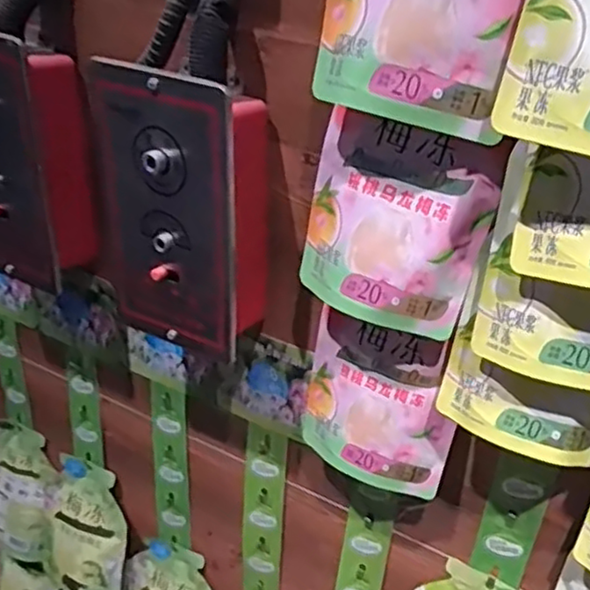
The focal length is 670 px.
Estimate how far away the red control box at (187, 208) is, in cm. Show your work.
Opposite edges: (181, 72), (179, 345)
True size ~ 21.5 cm
Size in pixels = sqrt((181 - 179)**2 + (345 - 72)**2) = 273 px
Depth = focal length * true size / size in pixels = 670 * 21.5 / 273 = 52.8 cm
